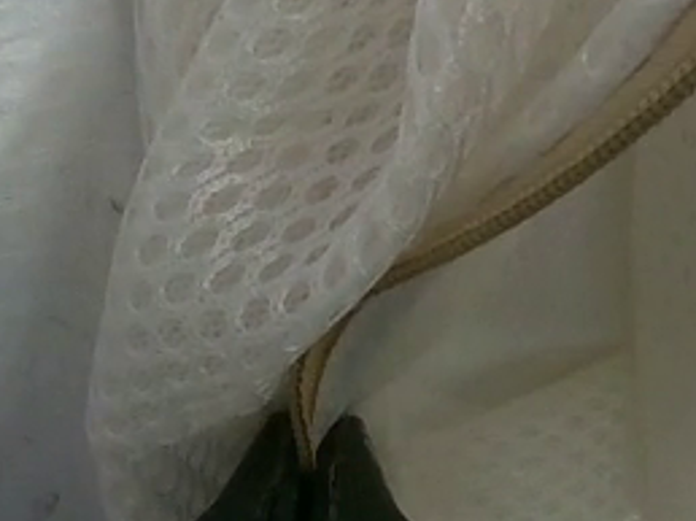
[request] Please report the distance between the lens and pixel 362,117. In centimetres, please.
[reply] 12.1 cm.
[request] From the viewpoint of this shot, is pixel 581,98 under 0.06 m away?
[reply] No.
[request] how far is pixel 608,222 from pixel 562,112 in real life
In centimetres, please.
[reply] 2.6 cm.
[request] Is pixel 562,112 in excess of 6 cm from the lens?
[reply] Yes.
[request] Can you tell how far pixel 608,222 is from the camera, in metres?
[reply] 0.146 m.
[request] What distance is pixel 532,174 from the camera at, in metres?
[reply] 0.129 m.
